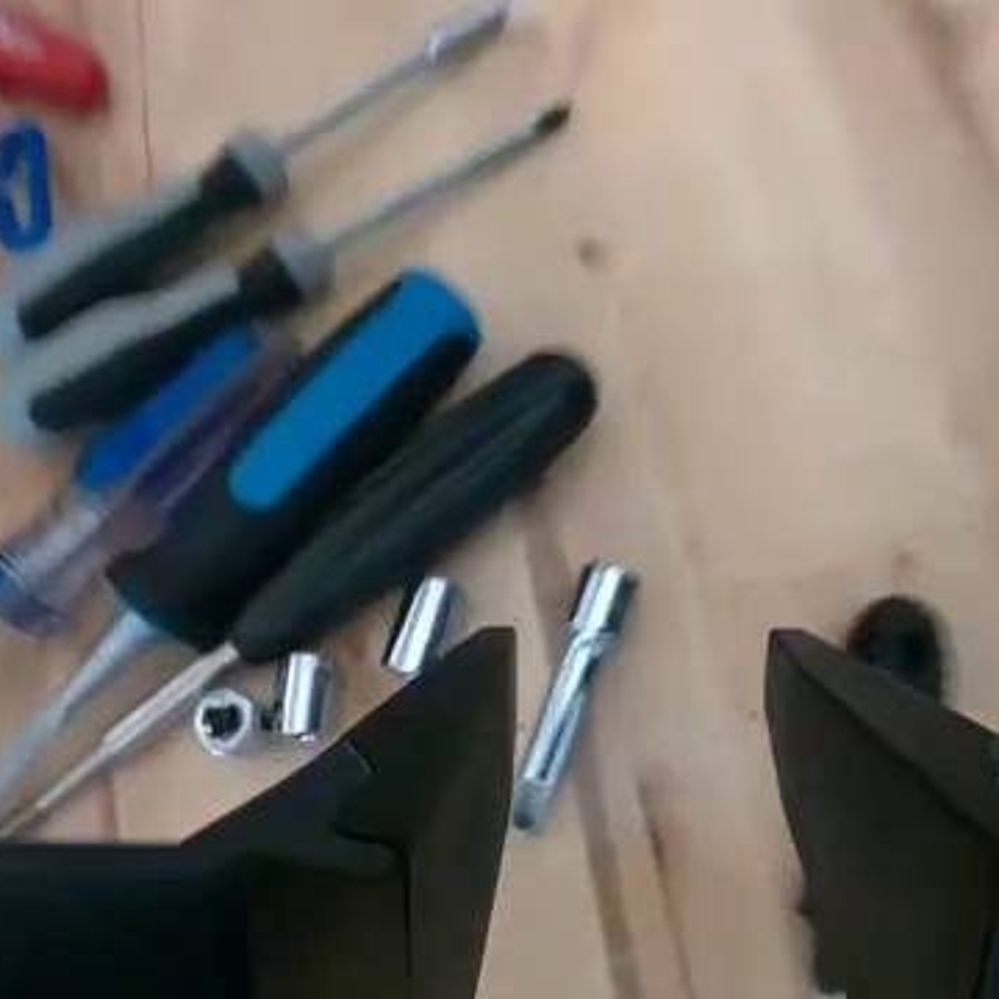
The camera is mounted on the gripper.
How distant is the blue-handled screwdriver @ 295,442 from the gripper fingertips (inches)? 5.9 inches
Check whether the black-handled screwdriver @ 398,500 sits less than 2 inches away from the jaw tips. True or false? False
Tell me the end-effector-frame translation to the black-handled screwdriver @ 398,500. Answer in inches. Left 2.1 inches / down 1.0 inches / forward 4.8 inches
